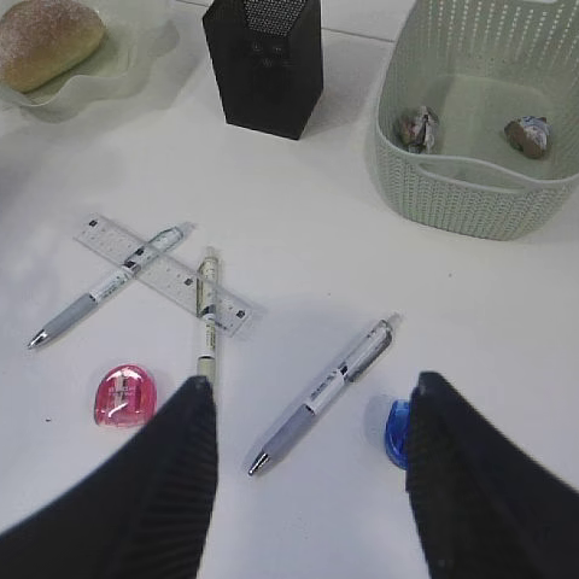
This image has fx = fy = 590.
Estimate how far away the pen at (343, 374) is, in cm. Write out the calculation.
True size ≈ 15.1 cm
Edge pixels: (248, 474), (398, 318)
Size in the image = √((398 - 248)² + (474 - 318)²) = 216 px
Depth = focal length · true size / size in the image = 590 · 15.1 / 216 = 41.2 cm
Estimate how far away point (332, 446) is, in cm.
39.0
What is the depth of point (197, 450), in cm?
9.8
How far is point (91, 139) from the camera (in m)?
0.54
